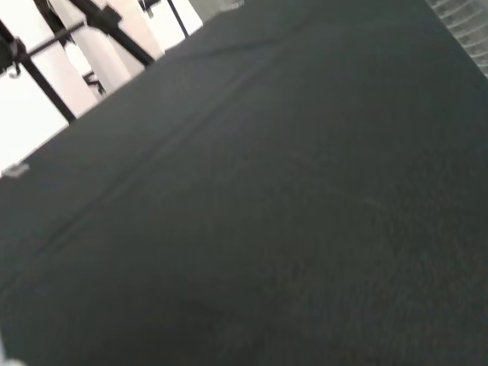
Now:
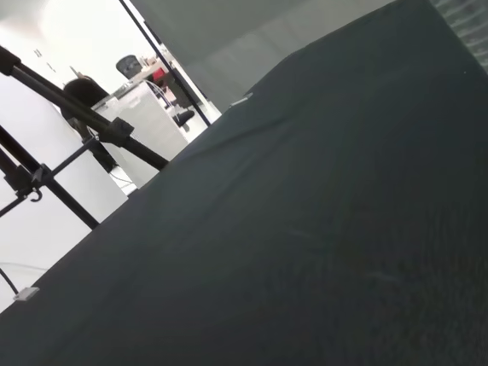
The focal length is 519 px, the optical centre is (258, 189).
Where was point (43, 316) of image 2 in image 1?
[39, 193]
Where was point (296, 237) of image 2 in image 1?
[296, 160]
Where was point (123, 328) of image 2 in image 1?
[131, 215]
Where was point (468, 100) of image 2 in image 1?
[459, 62]
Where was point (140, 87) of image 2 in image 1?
out of view
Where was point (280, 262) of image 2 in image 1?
[281, 180]
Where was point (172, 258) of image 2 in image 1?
[173, 160]
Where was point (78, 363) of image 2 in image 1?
[89, 240]
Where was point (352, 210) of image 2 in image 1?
[348, 145]
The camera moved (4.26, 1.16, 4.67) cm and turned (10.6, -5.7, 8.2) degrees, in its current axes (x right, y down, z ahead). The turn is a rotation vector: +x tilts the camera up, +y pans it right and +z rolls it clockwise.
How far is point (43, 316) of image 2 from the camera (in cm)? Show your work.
Same point in image 1: (39, 193)
Lens distortion: small
Corrected for the turn = (39, 193) rotated by (-10.6, 5.7, -8.2) degrees = (103, 316)
Shift in x = 103 - 43 = 60 px
Pixels from centre = 103 - 258 = -155 px
Depth = (focal length × move right - pixels from centre × move ahead) / shift = (519 × 4.26 - (-155) × 4.67) / 60 = (2210.94 - (-723.85)) / 60 = 2934.79 / 60 = 48.9 cm
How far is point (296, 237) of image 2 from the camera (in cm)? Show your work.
Same point in image 1: (296, 160)
Lens distortion: small
Corrected for the turn = (296, 160) rotated by (-10.6, 5.7, -8.2) degrees = (351, 247)
Shift in x = 351 - 296 = 55 px
Pixels from centre = 351 - 258 = 93 px
Depth = (focal length × move right - pixels from centre × move ahead) / shift = (519 × 4.26 - 93 × 4.67) / 55 = (2210.94 - 434.31) / 55 = 1776.63 / 55 = 32.3 cm
